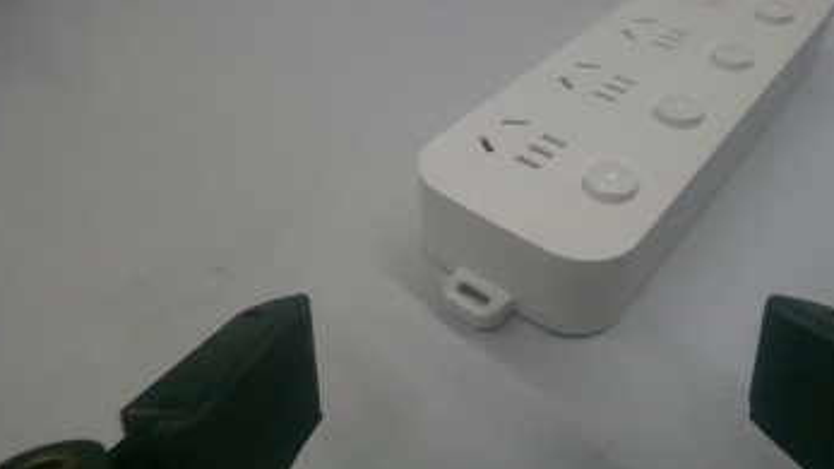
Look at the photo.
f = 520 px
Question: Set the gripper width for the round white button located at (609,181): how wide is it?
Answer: Something like 1.4 centimeters.

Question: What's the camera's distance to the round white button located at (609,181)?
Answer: Its depth is about 13.7 centimeters.

